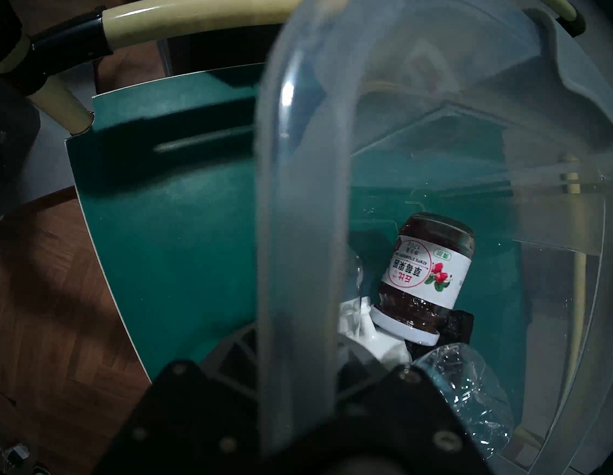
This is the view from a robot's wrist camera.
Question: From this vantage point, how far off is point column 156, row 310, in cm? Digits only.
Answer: 24.1

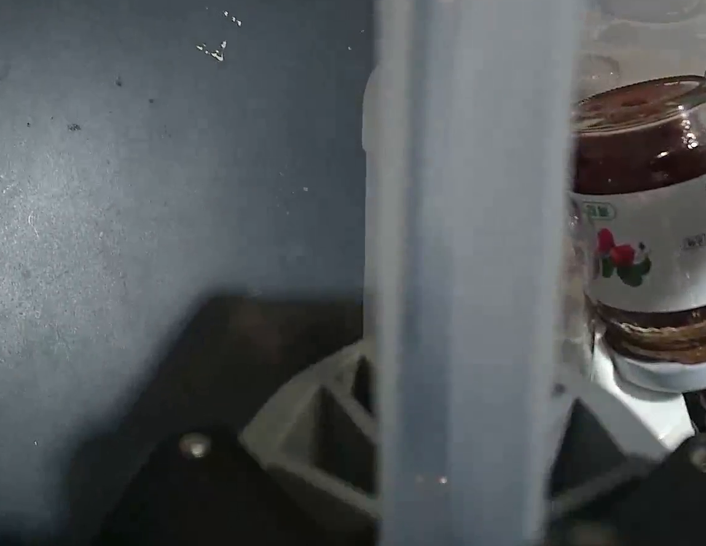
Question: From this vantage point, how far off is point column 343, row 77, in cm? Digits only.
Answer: 46.4

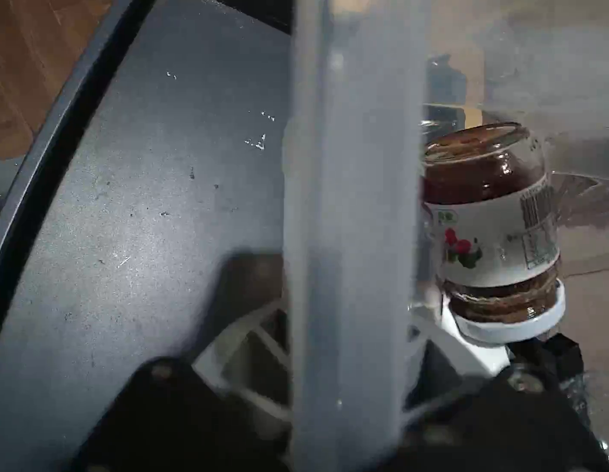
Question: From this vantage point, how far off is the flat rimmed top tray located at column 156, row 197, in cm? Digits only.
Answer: 35.1

